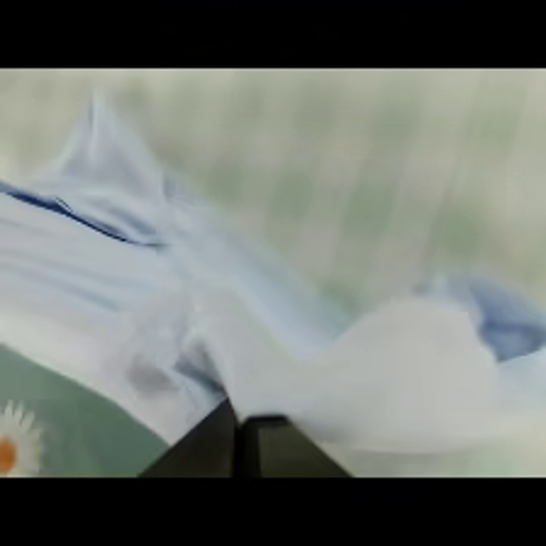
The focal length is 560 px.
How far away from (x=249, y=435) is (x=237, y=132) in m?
0.415

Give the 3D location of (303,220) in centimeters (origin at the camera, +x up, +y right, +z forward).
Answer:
(7.4, 6.0, 50.1)

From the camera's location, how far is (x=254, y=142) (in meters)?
0.524

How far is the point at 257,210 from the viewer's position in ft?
1.703

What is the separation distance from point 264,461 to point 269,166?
40.6 cm

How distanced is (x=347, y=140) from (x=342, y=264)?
0.107 m

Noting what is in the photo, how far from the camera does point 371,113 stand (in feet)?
1.534

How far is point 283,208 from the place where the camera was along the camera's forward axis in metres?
0.511

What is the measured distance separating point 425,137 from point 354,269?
118 millimetres

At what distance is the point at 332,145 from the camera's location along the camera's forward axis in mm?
487

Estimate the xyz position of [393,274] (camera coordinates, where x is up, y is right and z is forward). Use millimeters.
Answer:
(24, 130, 464)

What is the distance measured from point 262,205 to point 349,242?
91mm

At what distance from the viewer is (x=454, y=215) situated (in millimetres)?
440

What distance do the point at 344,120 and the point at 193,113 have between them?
0.528 feet

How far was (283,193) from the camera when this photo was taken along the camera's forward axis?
511 mm

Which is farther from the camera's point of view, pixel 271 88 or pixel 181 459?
pixel 271 88

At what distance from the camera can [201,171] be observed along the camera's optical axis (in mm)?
546

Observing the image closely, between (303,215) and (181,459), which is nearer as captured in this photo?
(181,459)

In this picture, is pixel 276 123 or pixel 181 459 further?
pixel 276 123

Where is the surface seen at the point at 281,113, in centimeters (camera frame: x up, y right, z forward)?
(17.3, 4.1, 51.0)

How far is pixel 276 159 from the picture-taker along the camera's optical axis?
514mm
